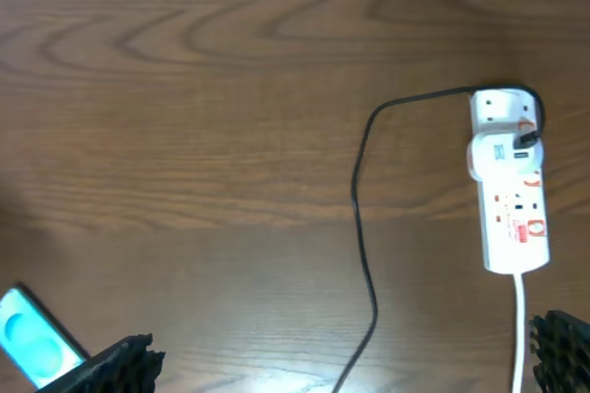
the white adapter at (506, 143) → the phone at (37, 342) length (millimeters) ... 603
